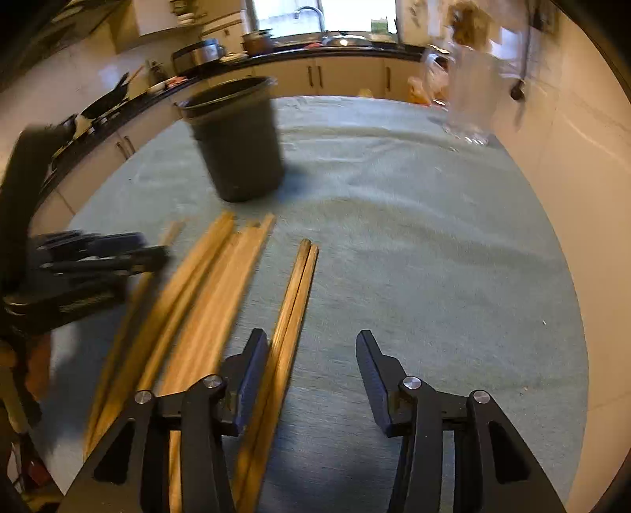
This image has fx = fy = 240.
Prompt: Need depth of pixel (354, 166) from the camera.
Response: 22 cm.

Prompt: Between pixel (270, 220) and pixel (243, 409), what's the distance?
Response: 15 cm.

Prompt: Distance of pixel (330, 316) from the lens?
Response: 14 cm.

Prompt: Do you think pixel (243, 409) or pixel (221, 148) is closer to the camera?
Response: Pixel (243, 409).

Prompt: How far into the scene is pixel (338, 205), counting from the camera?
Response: 19 cm.

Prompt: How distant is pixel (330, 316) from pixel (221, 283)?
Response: 8 cm.

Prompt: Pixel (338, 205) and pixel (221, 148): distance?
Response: 11 cm.

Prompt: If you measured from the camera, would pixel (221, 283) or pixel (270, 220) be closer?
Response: Pixel (221, 283).

